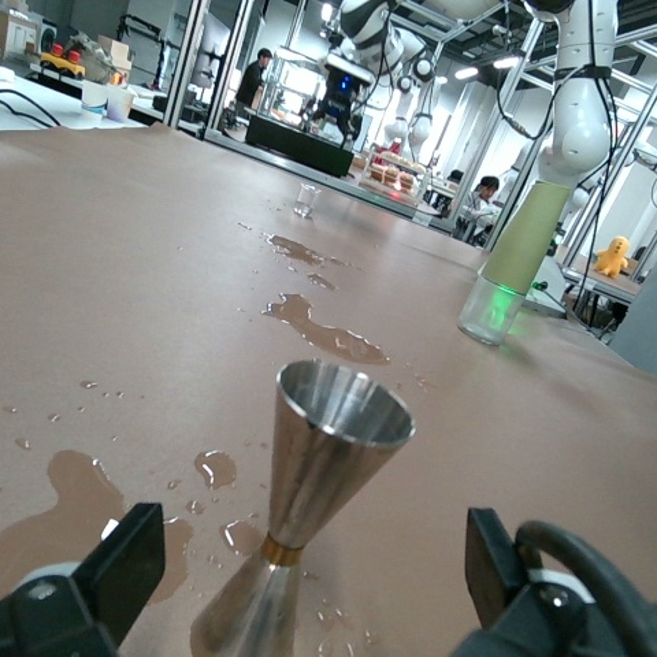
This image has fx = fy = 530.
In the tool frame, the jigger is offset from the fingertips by 1 cm right, 3 cm up and 1 cm back.
